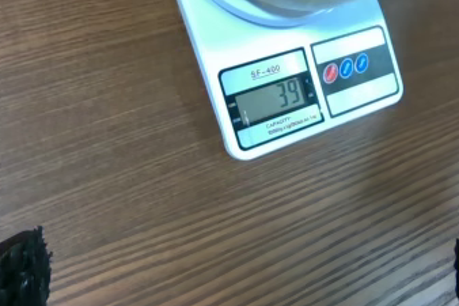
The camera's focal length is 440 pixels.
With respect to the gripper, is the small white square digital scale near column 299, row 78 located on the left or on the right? right
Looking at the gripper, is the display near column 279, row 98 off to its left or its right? right
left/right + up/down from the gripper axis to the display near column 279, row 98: right: 1.0cm; down: 5.8cm
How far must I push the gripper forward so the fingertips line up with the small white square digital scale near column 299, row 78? 21.4cm
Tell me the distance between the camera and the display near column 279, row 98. 30.1cm
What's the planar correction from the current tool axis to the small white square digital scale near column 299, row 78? right: 2.5cm; down: 4.9cm
